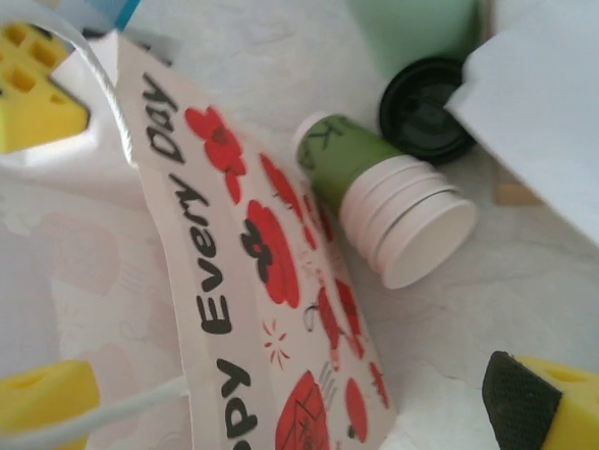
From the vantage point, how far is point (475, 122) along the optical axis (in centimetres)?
29.1

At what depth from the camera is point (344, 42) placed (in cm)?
44.1

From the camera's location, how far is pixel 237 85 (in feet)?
1.633

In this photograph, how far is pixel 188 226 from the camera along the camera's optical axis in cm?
15.1

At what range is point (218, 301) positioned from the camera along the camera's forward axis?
148 mm

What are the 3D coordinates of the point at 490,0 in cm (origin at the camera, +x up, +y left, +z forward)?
(18.5, -15.7, 33.4)

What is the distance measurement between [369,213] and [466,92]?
115 millimetres

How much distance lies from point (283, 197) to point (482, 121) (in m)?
0.156

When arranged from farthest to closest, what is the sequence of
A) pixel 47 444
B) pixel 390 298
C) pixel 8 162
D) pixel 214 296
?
pixel 390 298 → pixel 8 162 → pixel 214 296 → pixel 47 444

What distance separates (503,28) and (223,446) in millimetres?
349

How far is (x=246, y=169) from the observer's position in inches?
8.55

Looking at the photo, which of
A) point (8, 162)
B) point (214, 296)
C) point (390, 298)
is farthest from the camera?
point (390, 298)

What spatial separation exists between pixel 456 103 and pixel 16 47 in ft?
0.901

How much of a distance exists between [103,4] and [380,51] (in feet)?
1.765

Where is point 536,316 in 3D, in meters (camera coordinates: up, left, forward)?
(-0.069, -0.179, 0.306)

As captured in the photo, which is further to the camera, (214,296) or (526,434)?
(214,296)

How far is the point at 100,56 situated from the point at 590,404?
18.4 cm

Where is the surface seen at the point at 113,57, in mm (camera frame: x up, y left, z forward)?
(66, 73, 154)

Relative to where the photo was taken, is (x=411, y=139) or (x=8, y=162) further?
(x=411, y=139)

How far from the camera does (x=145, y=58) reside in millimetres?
173

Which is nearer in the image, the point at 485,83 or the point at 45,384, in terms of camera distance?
the point at 45,384

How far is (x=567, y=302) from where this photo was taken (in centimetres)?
30.0

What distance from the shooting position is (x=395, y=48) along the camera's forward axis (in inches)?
13.56
